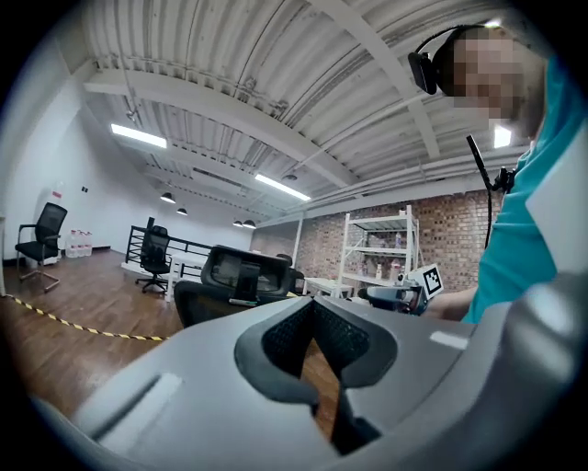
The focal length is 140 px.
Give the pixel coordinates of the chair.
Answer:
[241,275]

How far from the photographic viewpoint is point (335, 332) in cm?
6.7

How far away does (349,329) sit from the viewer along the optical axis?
0.191 feet
